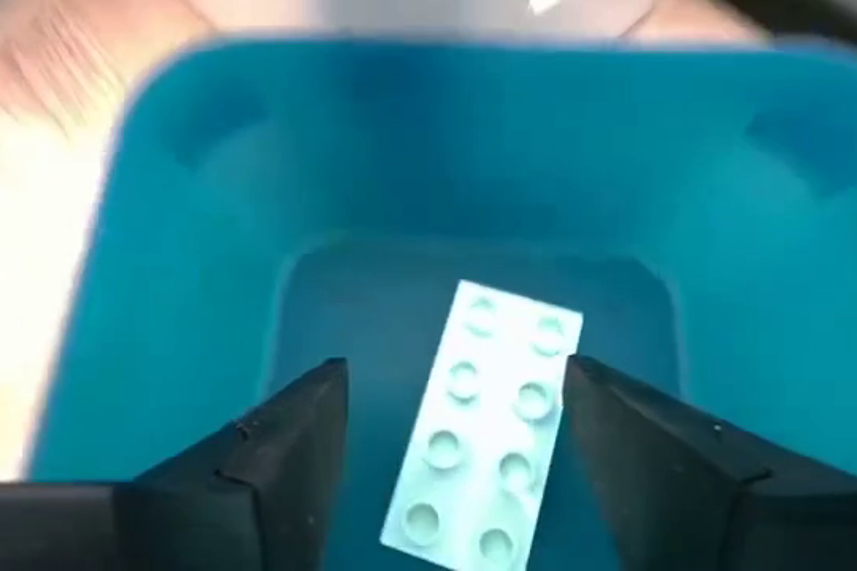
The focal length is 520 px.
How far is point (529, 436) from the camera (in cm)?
11.7
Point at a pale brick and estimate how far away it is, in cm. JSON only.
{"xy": [486, 427], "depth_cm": 11.8}
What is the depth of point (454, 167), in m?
0.121
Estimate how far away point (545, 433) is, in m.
0.117
